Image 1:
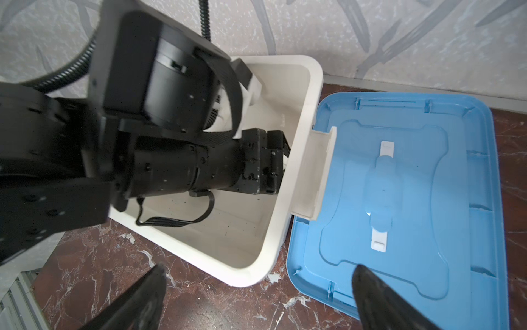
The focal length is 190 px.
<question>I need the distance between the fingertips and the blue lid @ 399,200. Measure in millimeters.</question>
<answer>287 millimeters</answer>
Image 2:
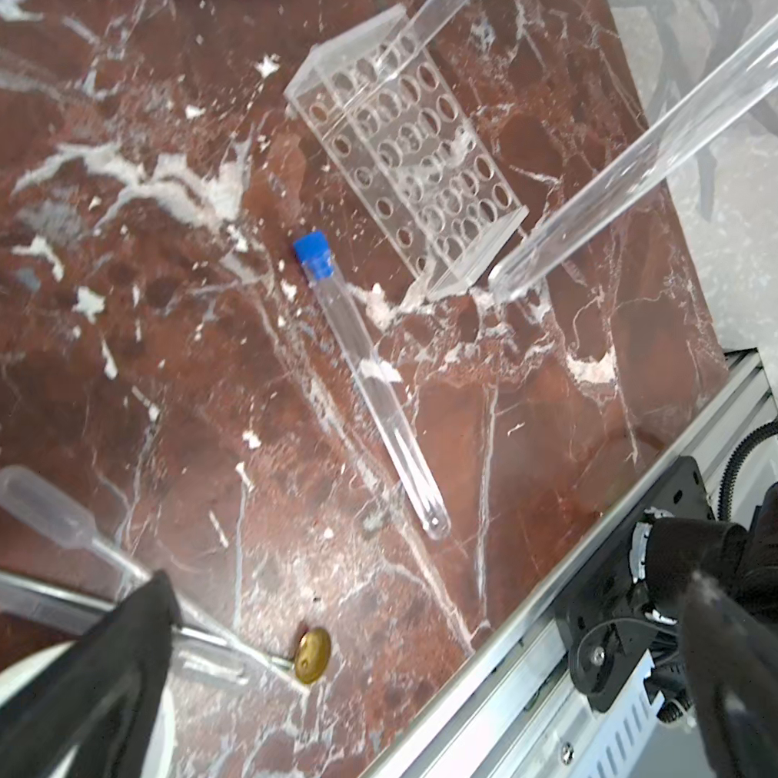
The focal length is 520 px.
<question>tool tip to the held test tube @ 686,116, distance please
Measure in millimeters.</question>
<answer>148 millimeters</answer>
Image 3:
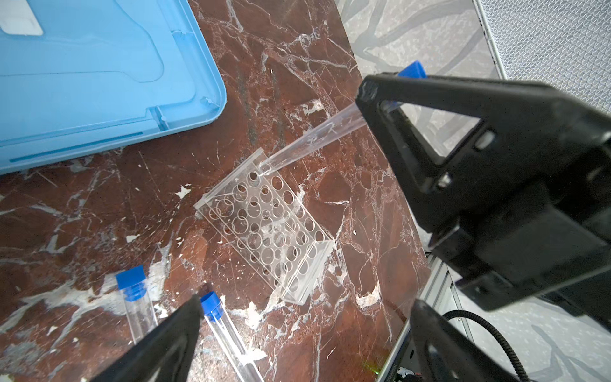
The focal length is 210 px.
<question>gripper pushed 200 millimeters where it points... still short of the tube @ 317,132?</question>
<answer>no</answer>
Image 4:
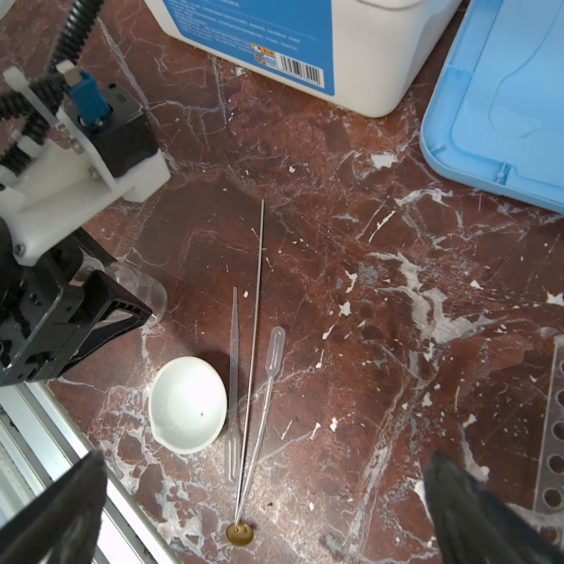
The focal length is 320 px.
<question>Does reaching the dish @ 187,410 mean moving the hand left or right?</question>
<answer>left</answer>
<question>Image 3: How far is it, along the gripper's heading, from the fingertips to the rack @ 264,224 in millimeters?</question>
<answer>135 millimeters</answer>
